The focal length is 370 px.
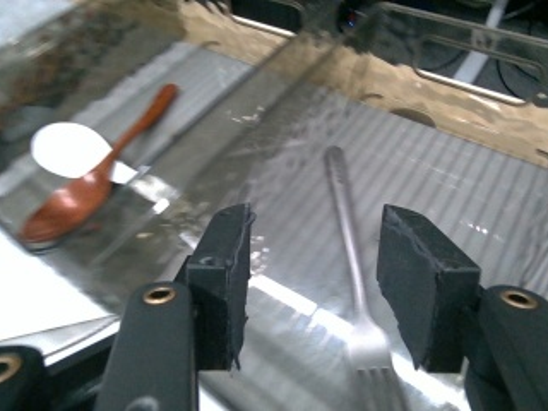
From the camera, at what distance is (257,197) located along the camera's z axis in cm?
23.8

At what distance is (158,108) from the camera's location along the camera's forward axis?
31.5 cm

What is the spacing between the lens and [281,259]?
0.23m

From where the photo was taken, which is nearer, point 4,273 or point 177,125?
point 4,273

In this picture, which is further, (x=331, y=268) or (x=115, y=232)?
(x=331, y=268)

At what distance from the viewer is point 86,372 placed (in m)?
0.06

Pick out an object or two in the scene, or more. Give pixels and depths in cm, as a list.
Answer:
- fork (358, 283): 21.8 cm

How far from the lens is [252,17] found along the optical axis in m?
0.34

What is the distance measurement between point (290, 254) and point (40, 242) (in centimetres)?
14.7

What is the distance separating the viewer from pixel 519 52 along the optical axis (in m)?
0.23

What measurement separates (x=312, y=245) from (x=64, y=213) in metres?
0.16

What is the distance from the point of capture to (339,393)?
0.18m

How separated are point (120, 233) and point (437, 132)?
0.24 metres

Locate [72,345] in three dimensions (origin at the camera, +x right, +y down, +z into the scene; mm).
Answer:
(-113, 78, 209)

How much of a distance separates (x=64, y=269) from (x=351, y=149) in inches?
7.98

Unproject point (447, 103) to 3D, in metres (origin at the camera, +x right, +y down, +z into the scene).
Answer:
(0.132, -0.077, 0.279)

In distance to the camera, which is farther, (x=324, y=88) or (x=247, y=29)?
(x=247, y=29)

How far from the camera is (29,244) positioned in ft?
0.69
